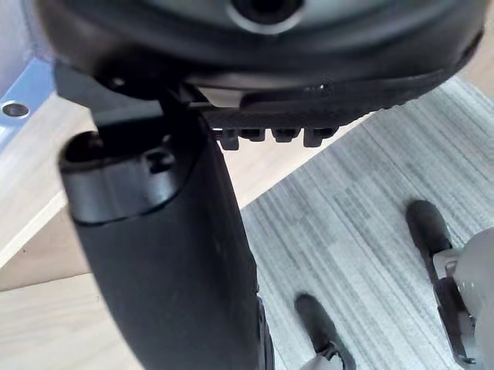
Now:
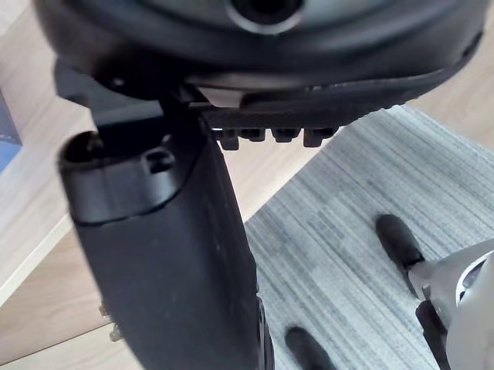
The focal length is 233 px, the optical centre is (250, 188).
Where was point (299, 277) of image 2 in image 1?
[316, 249]
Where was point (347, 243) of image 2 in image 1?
[372, 223]
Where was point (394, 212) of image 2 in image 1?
[429, 199]
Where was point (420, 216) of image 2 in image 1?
[457, 207]
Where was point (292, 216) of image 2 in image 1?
[319, 190]
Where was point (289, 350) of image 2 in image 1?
[297, 314]
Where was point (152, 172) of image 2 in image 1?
on the gripper
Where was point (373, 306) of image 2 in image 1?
[388, 288]
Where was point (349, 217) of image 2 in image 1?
[379, 198]
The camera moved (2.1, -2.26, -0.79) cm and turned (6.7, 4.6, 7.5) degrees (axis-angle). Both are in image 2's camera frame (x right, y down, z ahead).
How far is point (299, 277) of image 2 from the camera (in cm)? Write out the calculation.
Same point in image 1: (316, 249)
Lens distortion: small
With the camera's turn undone = (316, 249) rotated by (-6.7, -4.6, -7.5) degrees = (307, 269)
Parallax in x = 307 - 299 = 8 px, too small to triangulate
Depth by eye: about 61.7 cm
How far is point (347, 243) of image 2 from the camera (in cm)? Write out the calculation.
Same point in image 1: (372, 223)
Lens distortion: small
With the camera's turn undone = (372, 223) rotated by (-6.7, -4.6, -7.5) degrees = (356, 235)
Parallax in x = 356 - 347 = 9 px, too small to triangulate
Depth by eye: about 60.7 cm
